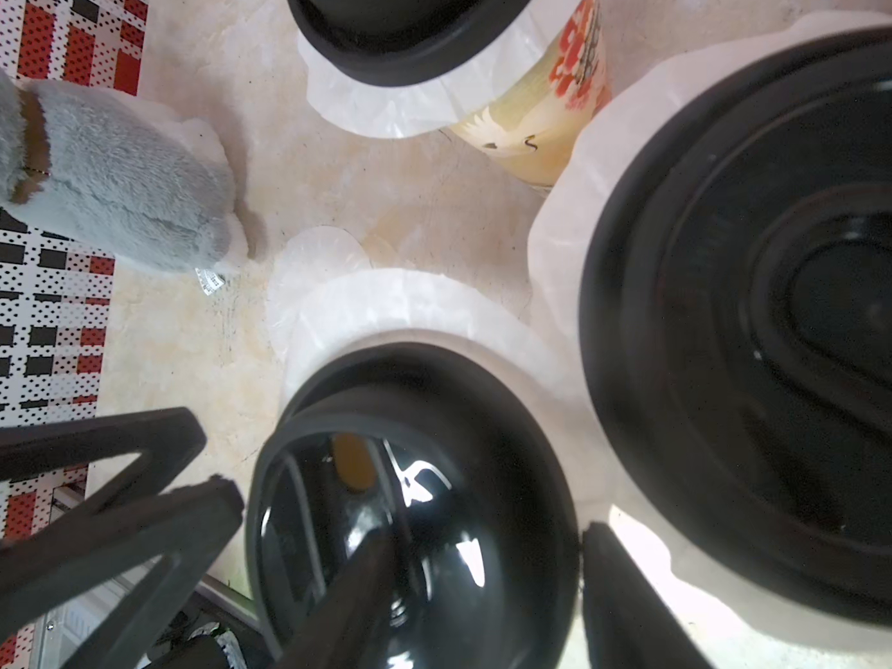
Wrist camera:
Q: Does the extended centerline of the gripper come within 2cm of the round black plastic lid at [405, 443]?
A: no
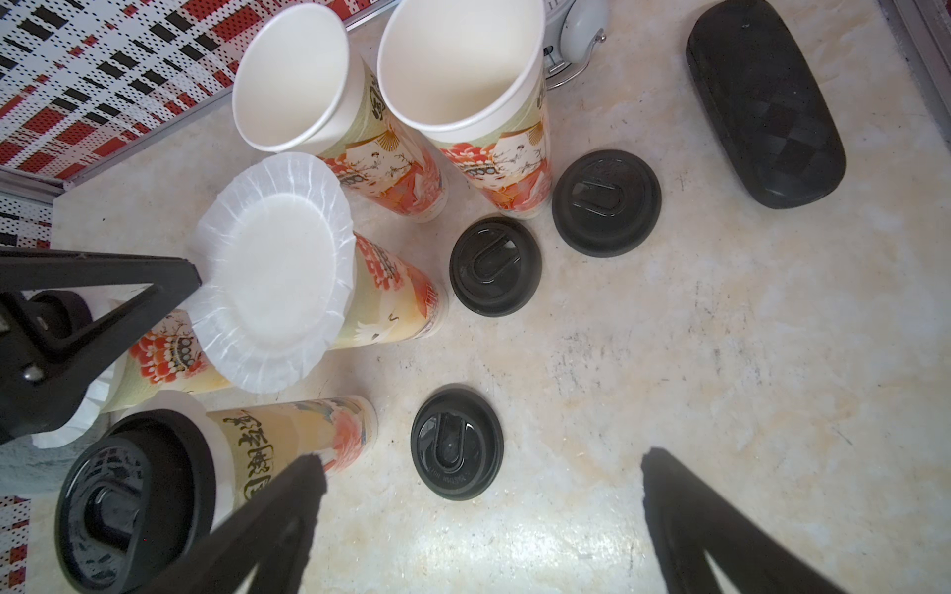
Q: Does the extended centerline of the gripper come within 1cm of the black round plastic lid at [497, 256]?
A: no
